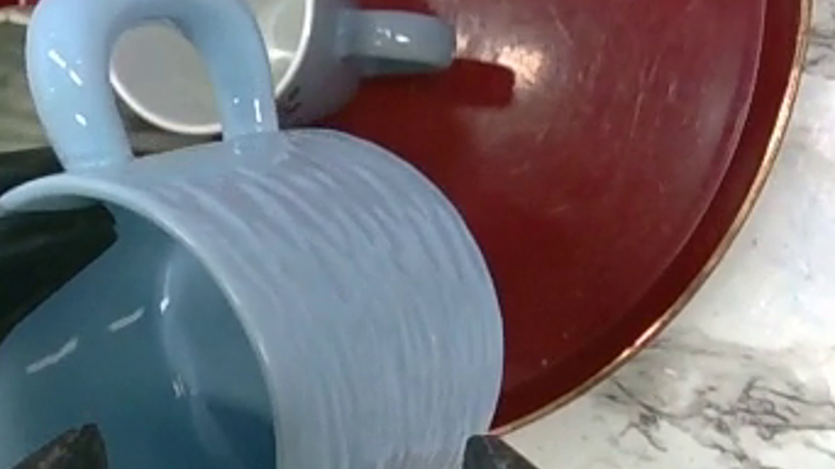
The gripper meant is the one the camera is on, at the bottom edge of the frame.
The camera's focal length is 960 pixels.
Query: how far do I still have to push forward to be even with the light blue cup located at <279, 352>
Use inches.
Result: 0.7 inches
